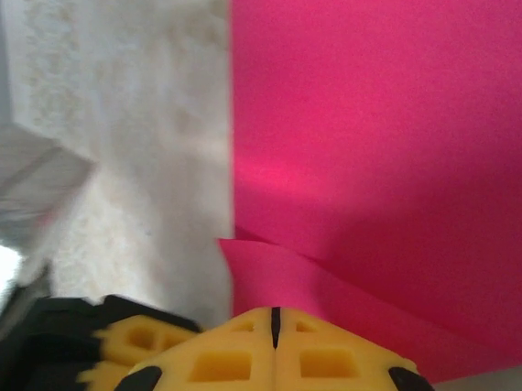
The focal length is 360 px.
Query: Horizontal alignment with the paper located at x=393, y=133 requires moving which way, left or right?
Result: Right.
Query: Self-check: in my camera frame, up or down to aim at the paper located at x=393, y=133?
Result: Up.
